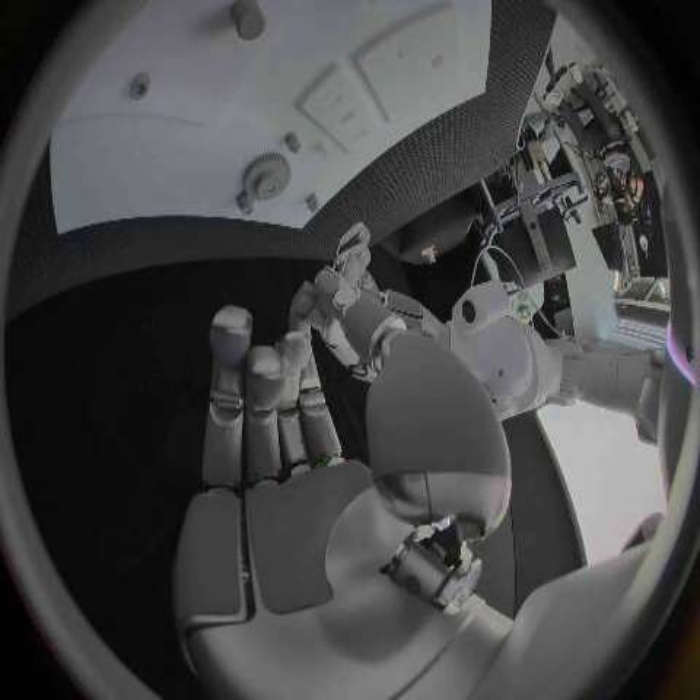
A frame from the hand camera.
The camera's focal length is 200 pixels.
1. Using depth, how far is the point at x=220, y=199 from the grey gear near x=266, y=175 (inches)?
2.6
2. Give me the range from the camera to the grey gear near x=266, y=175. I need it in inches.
7.4
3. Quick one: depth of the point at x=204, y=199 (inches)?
6.9
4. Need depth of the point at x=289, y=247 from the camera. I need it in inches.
16.9
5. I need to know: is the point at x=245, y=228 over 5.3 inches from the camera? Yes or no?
yes
